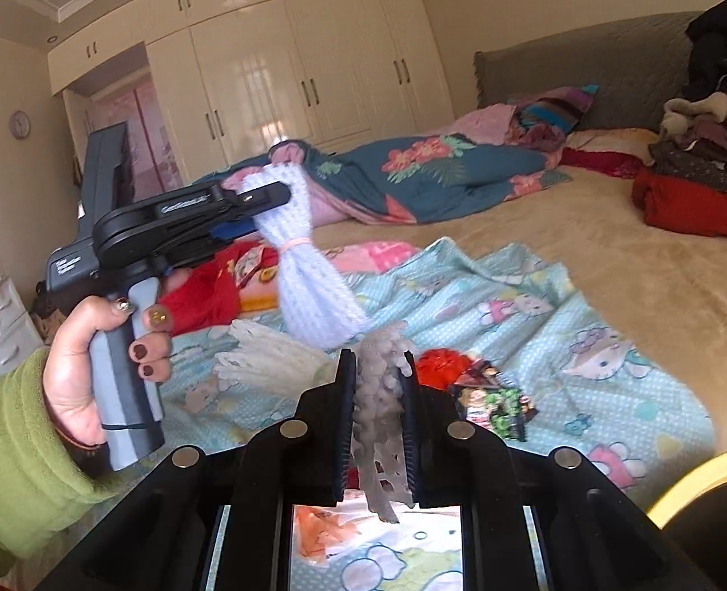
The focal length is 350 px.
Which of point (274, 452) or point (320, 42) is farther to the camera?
point (320, 42)

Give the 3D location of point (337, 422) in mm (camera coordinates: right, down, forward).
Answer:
(-7, 33, 87)

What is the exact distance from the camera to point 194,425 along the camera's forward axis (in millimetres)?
405

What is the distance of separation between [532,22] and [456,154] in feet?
4.977

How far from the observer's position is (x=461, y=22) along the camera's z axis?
2041mm

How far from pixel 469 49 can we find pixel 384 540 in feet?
9.692

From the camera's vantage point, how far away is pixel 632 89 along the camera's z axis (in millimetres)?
924

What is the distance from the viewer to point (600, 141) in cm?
104.2

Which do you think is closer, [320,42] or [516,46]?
[516,46]

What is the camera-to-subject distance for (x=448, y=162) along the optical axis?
0.925m

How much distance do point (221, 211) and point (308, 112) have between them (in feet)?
9.001

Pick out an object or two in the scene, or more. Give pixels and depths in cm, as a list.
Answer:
- Hello Kitty sheet (579, 334): 34.6 cm
- red plastic bag (439, 366): 32.2 cm
- dark snack wrapper (493, 400): 28.7 cm

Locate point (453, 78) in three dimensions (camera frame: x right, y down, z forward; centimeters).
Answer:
(77.3, -186.8, 254.7)

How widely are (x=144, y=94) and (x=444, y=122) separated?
2.886 meters

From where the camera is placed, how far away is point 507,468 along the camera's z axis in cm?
6.4

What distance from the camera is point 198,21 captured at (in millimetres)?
1932

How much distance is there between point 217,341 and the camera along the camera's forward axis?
1.900ft

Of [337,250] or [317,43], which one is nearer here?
[337,250]
